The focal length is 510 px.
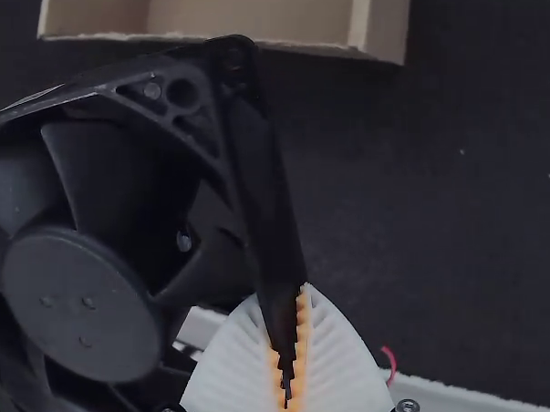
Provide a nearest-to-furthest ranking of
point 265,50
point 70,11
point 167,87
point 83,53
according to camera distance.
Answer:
1. point 167,87
2. point 70,11
3. point 265,50
4. point 83,53

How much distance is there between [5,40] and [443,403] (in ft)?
1.534

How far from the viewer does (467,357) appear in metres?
0.266

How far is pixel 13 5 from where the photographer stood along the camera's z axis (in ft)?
1.208

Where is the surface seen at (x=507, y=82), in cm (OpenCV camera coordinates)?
(11.9, -6.5, 22.6)

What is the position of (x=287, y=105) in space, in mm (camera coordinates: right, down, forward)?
(7, -57, 280)

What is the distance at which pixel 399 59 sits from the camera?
0.240 metres

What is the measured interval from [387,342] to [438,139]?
124 mm

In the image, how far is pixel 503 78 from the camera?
227 millimetres

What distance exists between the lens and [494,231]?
9.68 inches

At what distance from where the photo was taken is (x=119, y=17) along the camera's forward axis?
0.926 feet

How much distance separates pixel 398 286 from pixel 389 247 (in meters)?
0.024

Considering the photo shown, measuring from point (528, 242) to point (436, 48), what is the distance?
0.115 meters

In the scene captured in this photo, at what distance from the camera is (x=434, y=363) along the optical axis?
0.276 m

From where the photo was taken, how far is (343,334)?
0.120 m

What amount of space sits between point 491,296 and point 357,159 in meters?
0.108

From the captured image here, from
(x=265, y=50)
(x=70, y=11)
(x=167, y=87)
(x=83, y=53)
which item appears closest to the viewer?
(x=167, y=87)

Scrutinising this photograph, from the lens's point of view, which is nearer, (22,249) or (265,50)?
(22,249)

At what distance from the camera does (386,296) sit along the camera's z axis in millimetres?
280

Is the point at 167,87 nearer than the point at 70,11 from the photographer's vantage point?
Yes

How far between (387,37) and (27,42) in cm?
31.9

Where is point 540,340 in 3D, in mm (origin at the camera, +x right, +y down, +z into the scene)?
(154, 78, 245)

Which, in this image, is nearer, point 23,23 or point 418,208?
point 418,208
